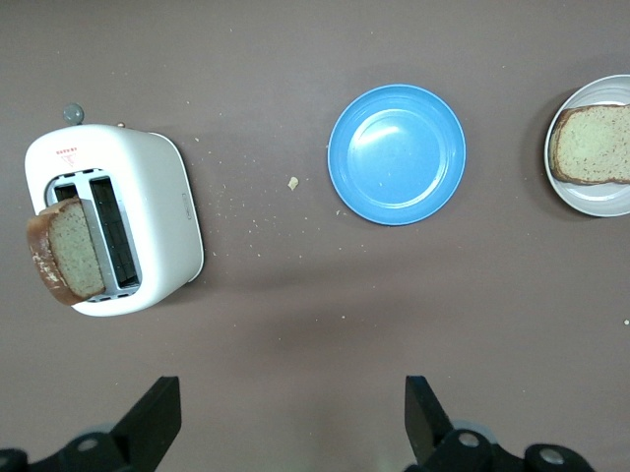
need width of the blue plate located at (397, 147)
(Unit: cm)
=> roughly 19.8 centimeters
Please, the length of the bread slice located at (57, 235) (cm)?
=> roughly 10.2 centimeters
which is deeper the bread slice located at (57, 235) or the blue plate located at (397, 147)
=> the blue plate
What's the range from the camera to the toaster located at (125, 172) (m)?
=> roughly 0.423 meters
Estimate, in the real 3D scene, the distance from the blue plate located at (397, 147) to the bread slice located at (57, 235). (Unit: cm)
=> roughly 44.0 centimeters
